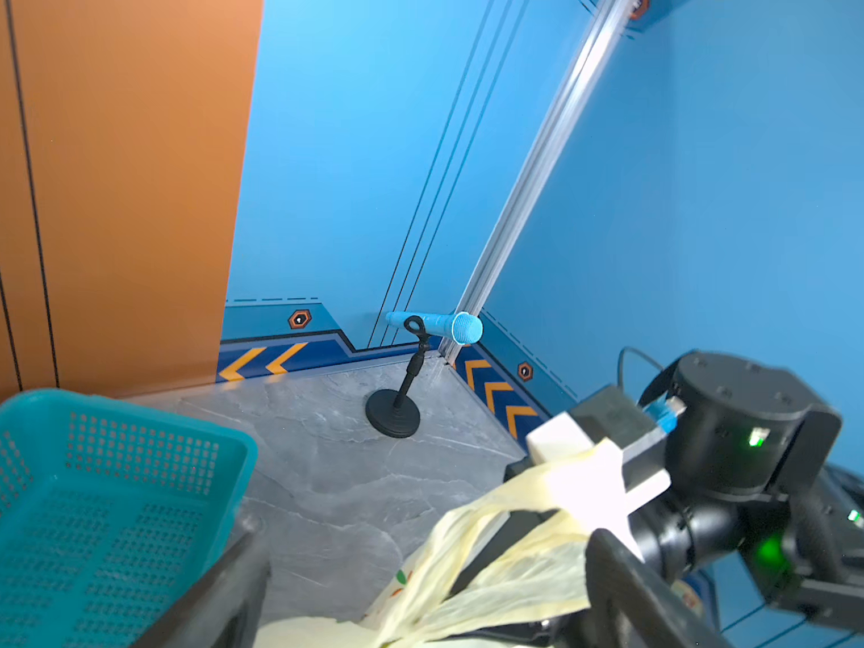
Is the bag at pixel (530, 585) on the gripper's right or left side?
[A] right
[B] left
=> A
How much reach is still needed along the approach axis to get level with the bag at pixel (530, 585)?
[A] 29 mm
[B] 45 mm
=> A
